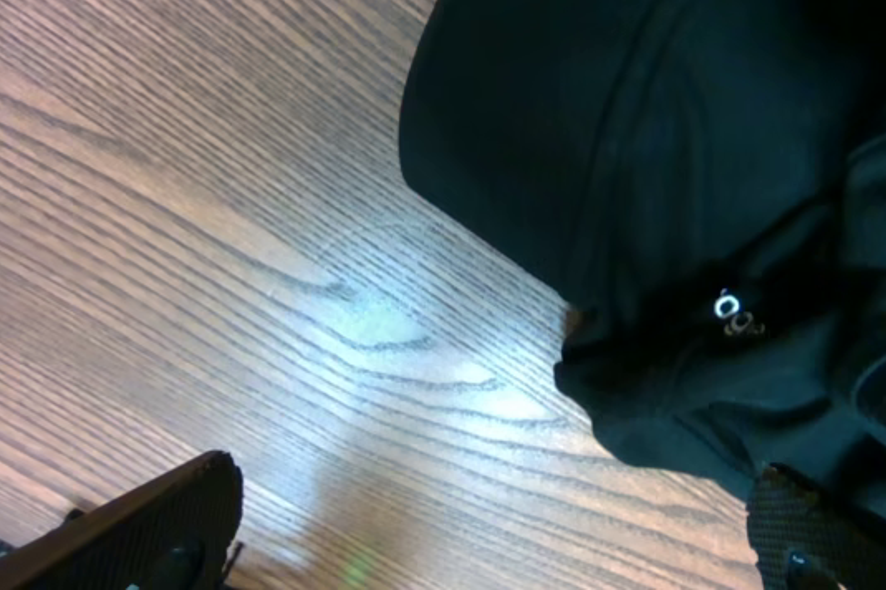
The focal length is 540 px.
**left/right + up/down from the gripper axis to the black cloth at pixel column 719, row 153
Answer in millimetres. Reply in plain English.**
Move the gripper 62 mm to the right and 41 mm up.

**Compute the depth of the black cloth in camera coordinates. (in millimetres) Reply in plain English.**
149 mm from the camera.

